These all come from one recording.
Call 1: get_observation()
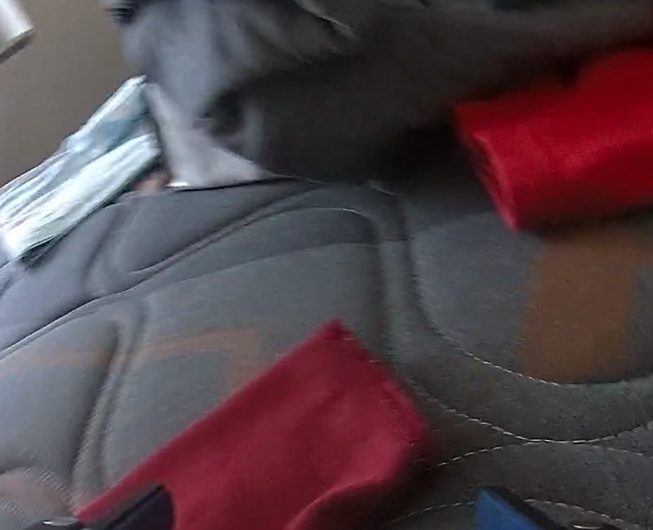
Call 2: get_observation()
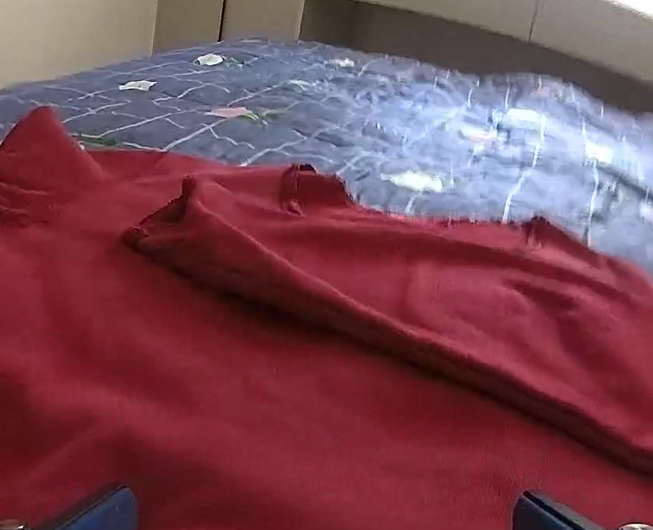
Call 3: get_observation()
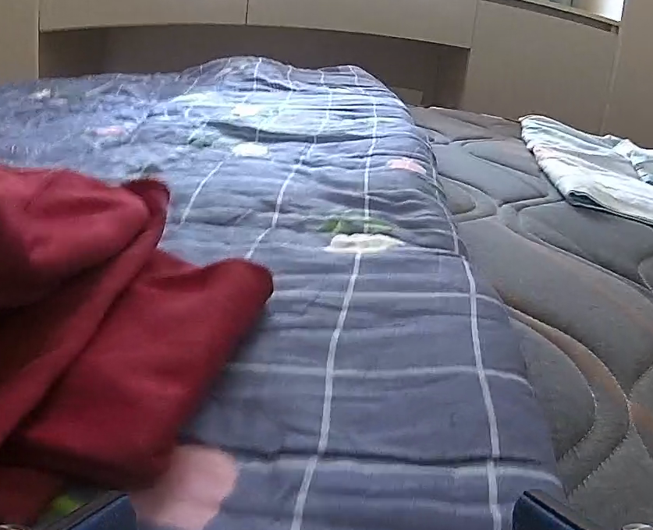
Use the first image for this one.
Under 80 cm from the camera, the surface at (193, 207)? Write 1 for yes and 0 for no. 1
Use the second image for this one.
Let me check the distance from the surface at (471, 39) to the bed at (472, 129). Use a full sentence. The bed at (472, 129) lies at a distance from the surface at (471, 39) of about 117.4 cm.
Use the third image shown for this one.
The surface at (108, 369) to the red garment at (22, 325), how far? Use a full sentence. Taking depth into account, the surface at (108, 369) and the red garment at (22, 325) are 4.0 cm apart.
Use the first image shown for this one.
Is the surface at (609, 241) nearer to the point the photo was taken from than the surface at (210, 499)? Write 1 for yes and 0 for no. 0
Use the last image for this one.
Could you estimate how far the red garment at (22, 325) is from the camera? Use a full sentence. The distance between the camera and the red garment at (22, 325) comes out to 20.5 cm.
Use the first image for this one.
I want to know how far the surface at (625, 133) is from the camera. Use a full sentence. From the lens, the surface at (625, 133) is about 22.7 cm away.
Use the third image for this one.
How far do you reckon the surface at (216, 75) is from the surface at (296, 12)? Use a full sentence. The real-world distance between the surface at (216, 75) and the surface at (296, 12) is approximately 65.6 cm.
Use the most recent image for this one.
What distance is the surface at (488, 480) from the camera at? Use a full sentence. The camera sees the surface at (488, 480) at a depth of 19.7 cm.
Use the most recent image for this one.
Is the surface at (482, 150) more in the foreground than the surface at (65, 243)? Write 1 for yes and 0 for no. 0
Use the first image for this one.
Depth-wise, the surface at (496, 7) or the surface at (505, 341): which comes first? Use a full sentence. Looking at the surface at (496, 7) and the surface at (505, 341), what sits nearer the lens is the surface at (505, 341).
